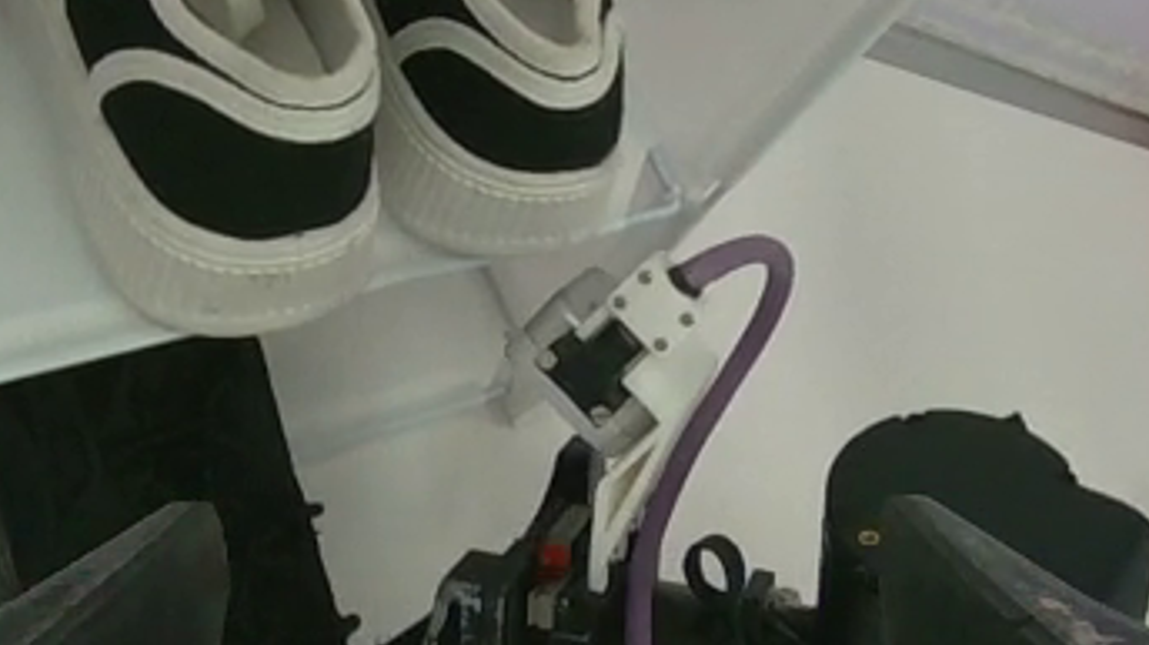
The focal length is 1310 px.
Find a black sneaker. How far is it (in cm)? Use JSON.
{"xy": [222, 65], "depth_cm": 30.6}
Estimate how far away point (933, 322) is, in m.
0.69
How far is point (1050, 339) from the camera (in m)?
0.72
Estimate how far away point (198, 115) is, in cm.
30.6
